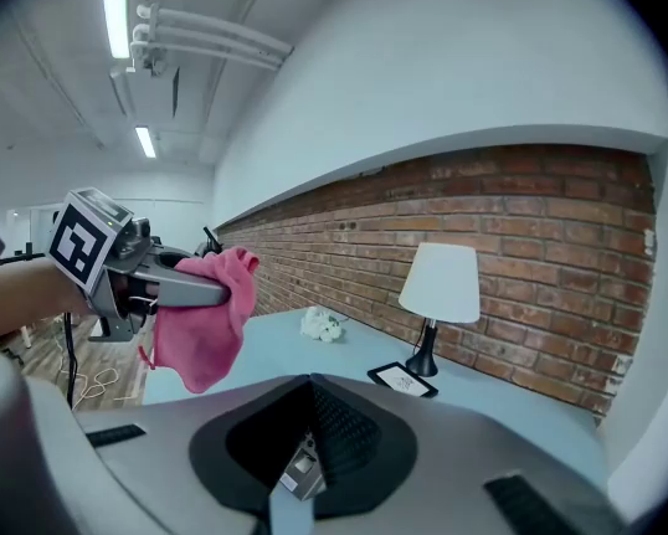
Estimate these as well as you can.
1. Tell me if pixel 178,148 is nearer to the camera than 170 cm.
nope
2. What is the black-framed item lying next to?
The table lamp
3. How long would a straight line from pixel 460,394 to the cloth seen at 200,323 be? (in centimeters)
57.0
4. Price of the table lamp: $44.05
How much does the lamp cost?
$44.05
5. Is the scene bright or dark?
Bright
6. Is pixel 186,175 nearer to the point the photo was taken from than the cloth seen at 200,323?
nope
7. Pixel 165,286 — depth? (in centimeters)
13.4
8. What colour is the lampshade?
White
